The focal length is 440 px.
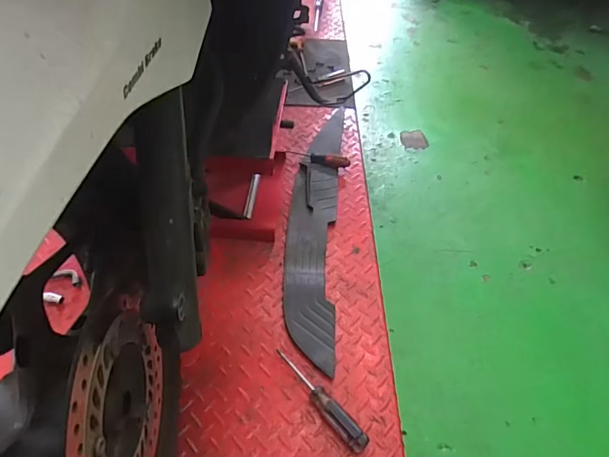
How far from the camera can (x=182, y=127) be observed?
1.189ft

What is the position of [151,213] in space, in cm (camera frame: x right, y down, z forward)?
(-12.8, -1.3, 37.0)

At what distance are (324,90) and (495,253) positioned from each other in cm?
59.3

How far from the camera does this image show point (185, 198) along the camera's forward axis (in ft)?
1.255

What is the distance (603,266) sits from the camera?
0.935 metres

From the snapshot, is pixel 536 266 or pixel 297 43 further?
pixel 297 43

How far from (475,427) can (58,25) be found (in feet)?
2.774

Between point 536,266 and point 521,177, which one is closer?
point 536,266

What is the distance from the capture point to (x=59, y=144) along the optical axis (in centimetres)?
19.7

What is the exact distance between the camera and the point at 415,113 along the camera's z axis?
1.357 m

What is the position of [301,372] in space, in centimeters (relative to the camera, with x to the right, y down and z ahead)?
(-0.4, 22.1, 67.2)

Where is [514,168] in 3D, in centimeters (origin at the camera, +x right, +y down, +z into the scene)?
(58.9, -16.7, 121.5)

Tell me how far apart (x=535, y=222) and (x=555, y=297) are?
0.634ft

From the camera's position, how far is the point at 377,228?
105.3 cm

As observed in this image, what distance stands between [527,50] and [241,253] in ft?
4.741

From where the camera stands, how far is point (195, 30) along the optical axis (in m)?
0.312

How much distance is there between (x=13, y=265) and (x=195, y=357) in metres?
0.542

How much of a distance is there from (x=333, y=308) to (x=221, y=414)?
0.241 metres

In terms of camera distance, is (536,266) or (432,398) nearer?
(432,398)

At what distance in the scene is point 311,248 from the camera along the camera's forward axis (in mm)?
814

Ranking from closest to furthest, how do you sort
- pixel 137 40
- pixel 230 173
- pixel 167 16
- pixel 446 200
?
pixel 137 40
pixel 167 16
pixel 230 173
pixel 446 200

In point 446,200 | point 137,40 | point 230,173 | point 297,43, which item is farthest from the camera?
point 297,43

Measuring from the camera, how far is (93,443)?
0.320 meters
